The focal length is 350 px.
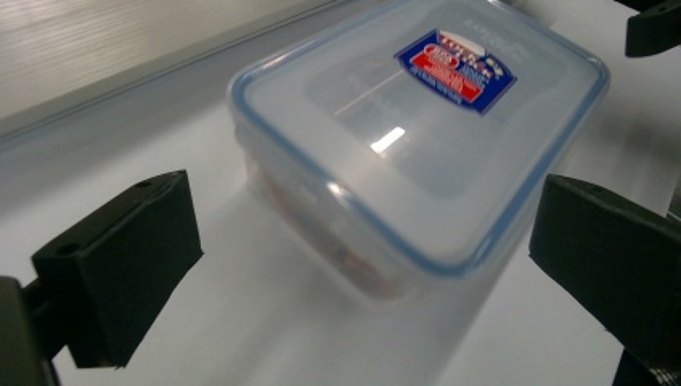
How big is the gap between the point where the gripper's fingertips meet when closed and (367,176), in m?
0.021

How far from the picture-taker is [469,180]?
0.136 meters

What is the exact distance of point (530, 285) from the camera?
7.66 inches

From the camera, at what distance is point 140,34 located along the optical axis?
0.751ft

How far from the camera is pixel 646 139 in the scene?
290 millimetres

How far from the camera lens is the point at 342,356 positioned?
157 millimetres

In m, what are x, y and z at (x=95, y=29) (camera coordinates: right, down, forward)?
(-0.159, -0.106, 0.224)

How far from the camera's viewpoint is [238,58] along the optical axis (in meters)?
0.253

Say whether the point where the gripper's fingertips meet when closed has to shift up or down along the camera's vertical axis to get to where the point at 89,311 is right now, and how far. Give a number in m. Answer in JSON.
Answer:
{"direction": "down", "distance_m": 0.019}

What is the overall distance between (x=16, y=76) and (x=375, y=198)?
8.46 inches

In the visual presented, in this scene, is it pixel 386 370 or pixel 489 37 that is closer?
pixel 386 370

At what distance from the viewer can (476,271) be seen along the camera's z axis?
0.119 m

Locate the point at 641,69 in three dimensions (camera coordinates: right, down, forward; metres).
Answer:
(0.306, -0.125, 0.352)

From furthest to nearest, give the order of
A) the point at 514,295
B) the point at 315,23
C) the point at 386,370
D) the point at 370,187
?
1. the point at 315,23
2. the point at 514,295
3. the point at 386,370
4. the point at 370,187

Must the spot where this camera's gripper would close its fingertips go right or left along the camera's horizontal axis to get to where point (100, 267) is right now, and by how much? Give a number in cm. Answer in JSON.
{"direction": "left", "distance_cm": 5.3}

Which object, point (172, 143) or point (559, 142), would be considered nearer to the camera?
point (559, 142)

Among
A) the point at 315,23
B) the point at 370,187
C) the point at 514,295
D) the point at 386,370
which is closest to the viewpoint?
the point at 370,187

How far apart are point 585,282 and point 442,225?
1.97 inches

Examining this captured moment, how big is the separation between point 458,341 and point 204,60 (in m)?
0.239

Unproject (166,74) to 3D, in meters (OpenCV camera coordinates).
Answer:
(-0.116, -0.079, 0.231)

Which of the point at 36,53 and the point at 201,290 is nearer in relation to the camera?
the point at 201,290

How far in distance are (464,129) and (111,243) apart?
0.134 m

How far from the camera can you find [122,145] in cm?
19.6

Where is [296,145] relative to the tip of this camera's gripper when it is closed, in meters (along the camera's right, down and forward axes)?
(-0.027, -0.020, 0.022)

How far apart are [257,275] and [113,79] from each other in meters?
0.149

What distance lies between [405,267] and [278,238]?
3.30 inches

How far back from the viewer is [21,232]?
160mm
